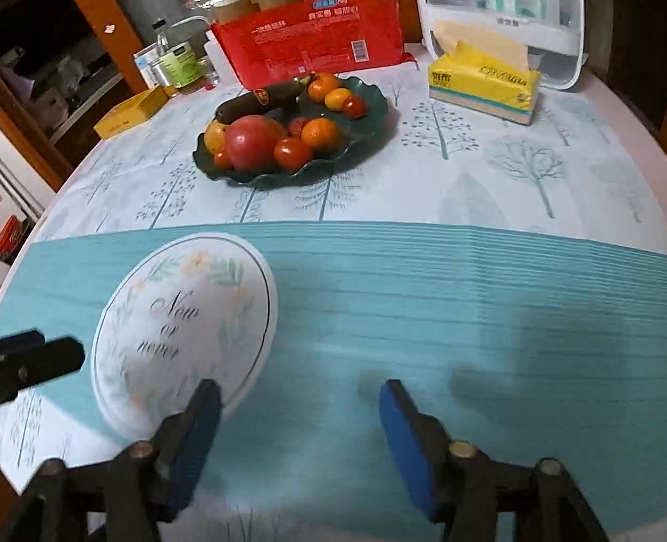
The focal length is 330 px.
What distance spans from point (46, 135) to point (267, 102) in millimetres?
1412

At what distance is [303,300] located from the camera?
239mm

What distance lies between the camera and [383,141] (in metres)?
0.330

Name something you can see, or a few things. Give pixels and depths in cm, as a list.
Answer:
- dark banana (258, 99): 33.8 cm

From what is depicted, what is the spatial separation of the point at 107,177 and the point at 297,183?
0.400 meters

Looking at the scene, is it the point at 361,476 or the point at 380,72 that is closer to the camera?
the point at 361,476

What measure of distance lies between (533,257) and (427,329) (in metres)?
0.108

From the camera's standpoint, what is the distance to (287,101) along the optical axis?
0.376 m

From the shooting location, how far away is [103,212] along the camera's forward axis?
395 millimetres

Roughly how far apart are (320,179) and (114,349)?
259 mm

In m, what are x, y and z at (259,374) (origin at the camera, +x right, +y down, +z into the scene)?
(-0.050, 0.071, 0.211)

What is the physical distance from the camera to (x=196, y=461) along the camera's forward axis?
0.078m

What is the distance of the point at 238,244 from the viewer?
0.285m

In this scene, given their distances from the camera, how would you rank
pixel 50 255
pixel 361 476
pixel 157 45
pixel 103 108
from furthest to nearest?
pixel 103 108, pixel 157 45, pixel 50 255, pixel 361 476

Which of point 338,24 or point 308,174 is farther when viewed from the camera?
point 338,24

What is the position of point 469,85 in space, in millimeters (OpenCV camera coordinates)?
(167, -223, 319)

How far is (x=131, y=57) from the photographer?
59.5 cm

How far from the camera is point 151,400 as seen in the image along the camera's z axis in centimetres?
21.3
